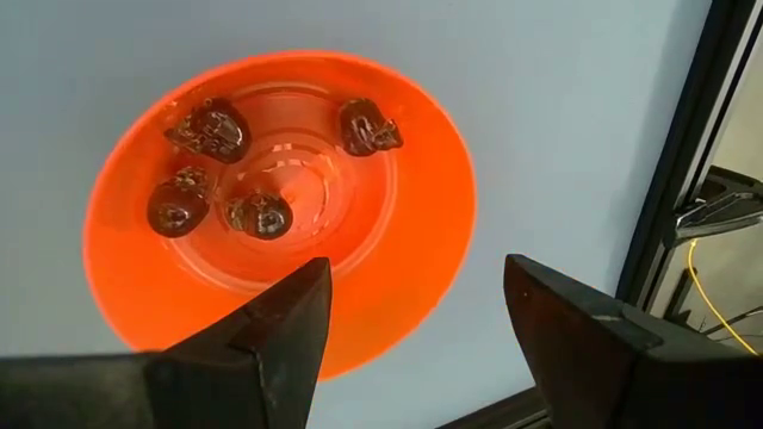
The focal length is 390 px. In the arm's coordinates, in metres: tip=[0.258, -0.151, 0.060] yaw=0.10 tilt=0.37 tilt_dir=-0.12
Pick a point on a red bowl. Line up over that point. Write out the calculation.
Red bowl: pixel (312, 212)
Going straight down, the gripper lands at: (351, 196)
Gap right in the image: about -0.018 m
Gap up in the image: about -0.005 m
Image right, in the arm's axes = (cos(yaw), sin(yaw)) = (cos(0.10), sin(0.10)) = (0.995, 0.100)
Image up, in the arm's axes = (-sin(yaw), cos(yaw)) = (-0.100, 0.995)
Move = gap right * image right + gap up * image up = -0.018 * (0.995, 0.100) + (-0.005) * (-0.100, 0.995) = (-0.017, -0.007) m
Target = tip + move = (0.258, -0.151) + (-0.017, -0.007) = (0.241, -0.158) m
Distance to move = sqrt((-0.017)^2 + (-0.007)^2) = 0.018 m
Lined up already (within 0.02 m)? 0.018 < 0.02, so yes
